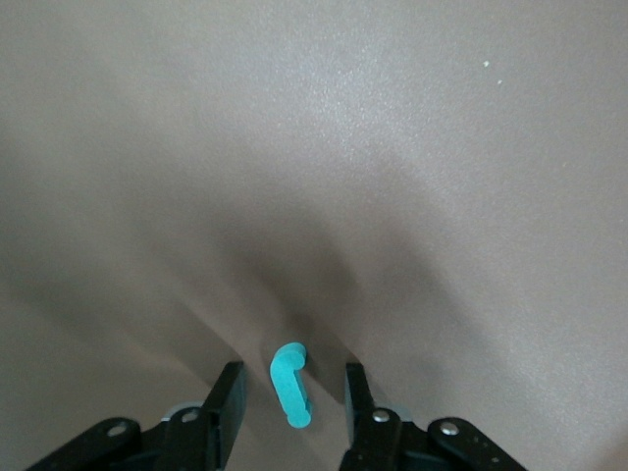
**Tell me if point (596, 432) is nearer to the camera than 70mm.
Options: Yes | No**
No

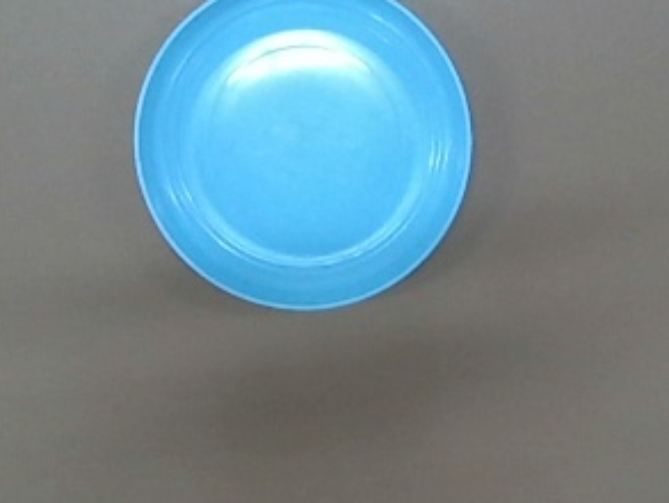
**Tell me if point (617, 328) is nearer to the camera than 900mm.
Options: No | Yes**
Yes

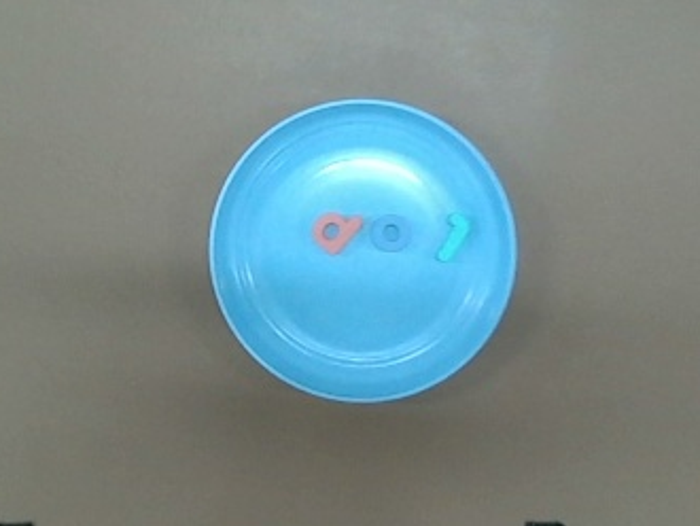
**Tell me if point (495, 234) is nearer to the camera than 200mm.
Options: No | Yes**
No

